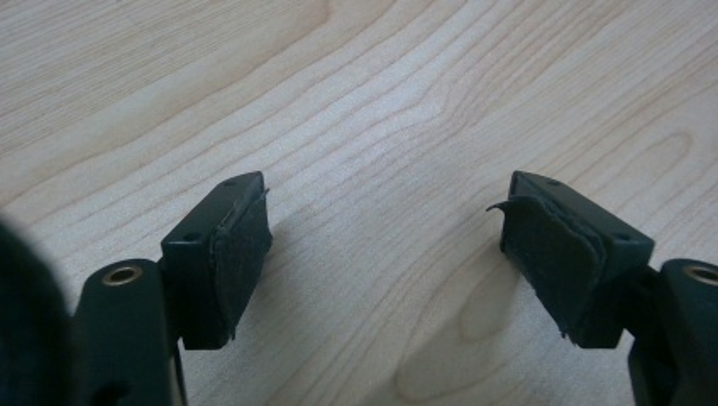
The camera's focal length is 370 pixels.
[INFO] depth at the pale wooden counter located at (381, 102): 0.13 meters
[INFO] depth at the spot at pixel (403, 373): 0.09 meters
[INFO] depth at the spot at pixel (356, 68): 0.14 meters
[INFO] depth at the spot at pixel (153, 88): 0.13 meters
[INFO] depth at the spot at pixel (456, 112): 0.13 meters
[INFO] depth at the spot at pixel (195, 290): 0.06 meters
